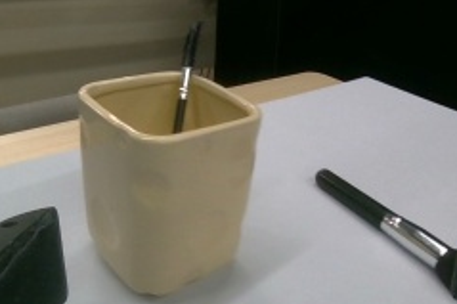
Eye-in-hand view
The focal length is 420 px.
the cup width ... 0.09 meters
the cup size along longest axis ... 0.13 meters
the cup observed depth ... 0.20 meters
